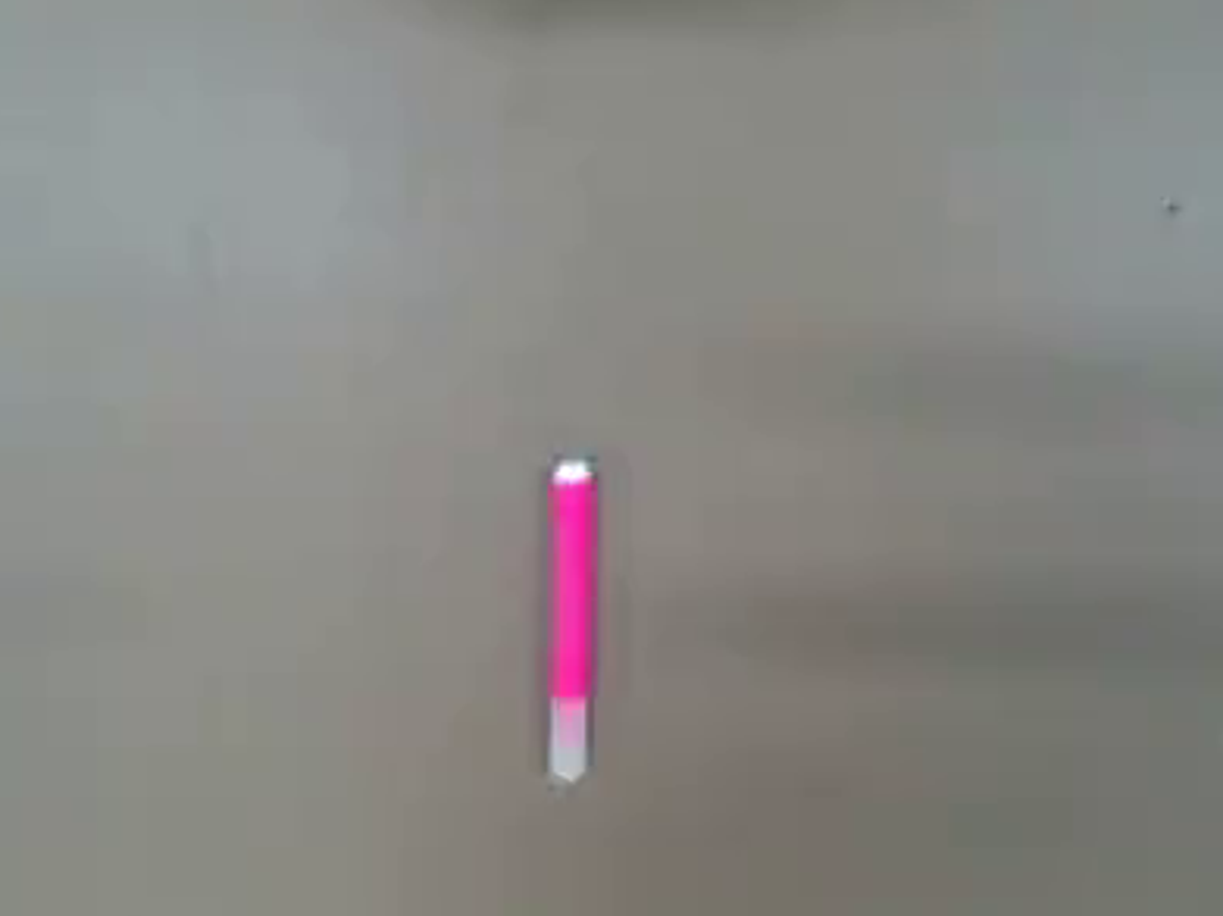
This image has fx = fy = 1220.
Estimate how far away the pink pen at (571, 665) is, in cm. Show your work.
Real size ~ 13.5 cm
Edge pixels: (570, 783), (574, 461)
Apparent size = sqrt((574 - 570)**2 + (783 - 461)**2) = 322 px
Depth = focal length * real size / apparent size = 1220 * 13.5 / 322 = 51.1 cm
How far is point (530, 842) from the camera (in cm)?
52.6
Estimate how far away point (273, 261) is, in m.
0.47
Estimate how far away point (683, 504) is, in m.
0.49
